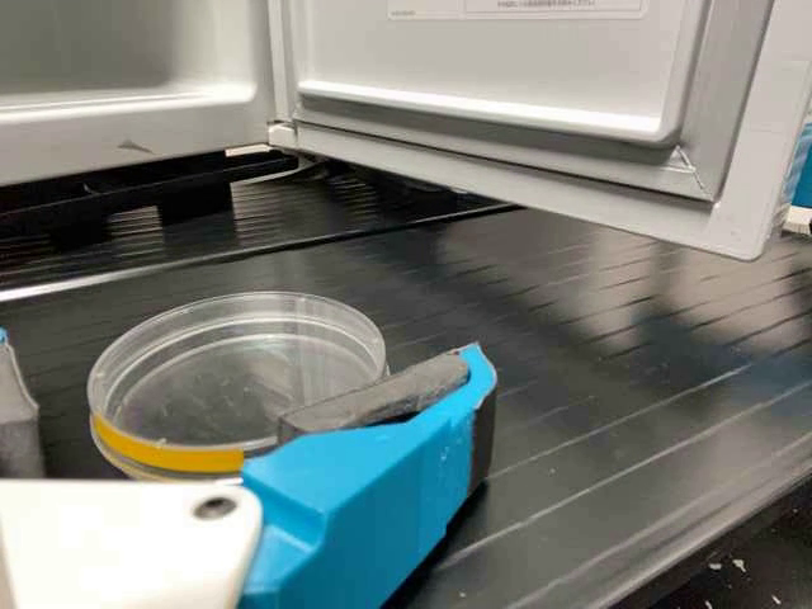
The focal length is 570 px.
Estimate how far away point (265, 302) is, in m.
0.234
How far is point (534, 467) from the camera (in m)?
0.174
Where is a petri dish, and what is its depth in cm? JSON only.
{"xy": [190, 392], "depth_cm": 19.5}
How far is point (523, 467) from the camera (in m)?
0.174
